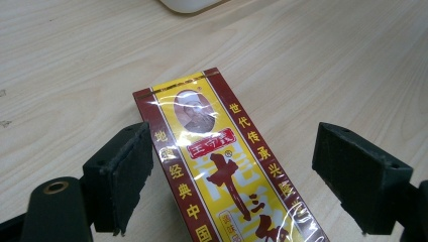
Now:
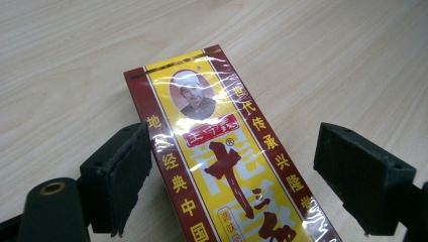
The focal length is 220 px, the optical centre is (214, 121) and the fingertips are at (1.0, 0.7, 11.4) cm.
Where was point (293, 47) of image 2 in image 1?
[282, 68]
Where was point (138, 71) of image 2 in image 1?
[146, 91]
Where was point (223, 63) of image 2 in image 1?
[220, 83]
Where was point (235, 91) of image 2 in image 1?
[232, 108]
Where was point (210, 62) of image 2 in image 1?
[209, 82]
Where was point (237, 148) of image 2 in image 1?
[235, 159]
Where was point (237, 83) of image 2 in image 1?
[233, 101]
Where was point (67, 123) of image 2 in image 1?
[79, 138]
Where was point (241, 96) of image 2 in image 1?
[237, 112]
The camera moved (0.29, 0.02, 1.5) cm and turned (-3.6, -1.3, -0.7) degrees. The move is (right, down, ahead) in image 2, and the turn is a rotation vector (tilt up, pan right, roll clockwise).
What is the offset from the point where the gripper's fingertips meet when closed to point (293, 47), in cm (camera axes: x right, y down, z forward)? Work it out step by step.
In image 1: (282, 68)
Lens distortion: small
Corrected for the turn = (282, 68) rotated by (3.6, 1.3, 0.7) degrees = (289, 54)
Parallax in y = 54 − 47 = 7 px, too small to triangulate
Estimated depth ≈ 17.3 cm
Right of the camera = (x − centre x) × depth / focal length = (293 − 214) × 17.3 / 220 = 6.2 cm
Down from the camera = (y − centre y) × depth / focal length = (47 − 121) × 17.3 / 220 = -5.8 cm
From the fingertips = (right, down, depth) − fingertips = (6.2, -5.8, 17.3) − (1.0, 0.7, 11.4) = (5.2, -6.5, 5.9) cm
If I closed now, would that point be between the fingertips? no
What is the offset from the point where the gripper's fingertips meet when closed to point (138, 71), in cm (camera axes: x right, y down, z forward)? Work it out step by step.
In image 1: (146, 91)
Lens distortion: small
Corrected for the turn = (146, 91) rotated by (3.6, 1.3, 0.7) degrees = (151, 76)
Parallax in x = 151 − 138 = 13 px
Pixels from centre = 151 − 214 = -63 px
Depth = (focal length × move right − pixels from centre × move ahead) / parallax = (220 × 0.29 − (-63) × 1.5) / 13 = (63.8 − (-94.5)) / 13 = 158.3 / 13 = 12.2 cm
Right of the camera = (x − centre x) × depth / focal length = (138 − 214) × 12.2 / 220 = -4.2 cm
Down from the camera = (y − centre y) × depth / focal length = (71 − 121) × 12.2 / 220 = -2.8 cm
From the fingertips = (right, down, depth) − fingertips = (-4.2, -2.8, 12.2) − (1.0, 0.7, 11.4) = (-5.2, -3.5, 0.8) cm
If I closed now, would that point be between the fingertips? no
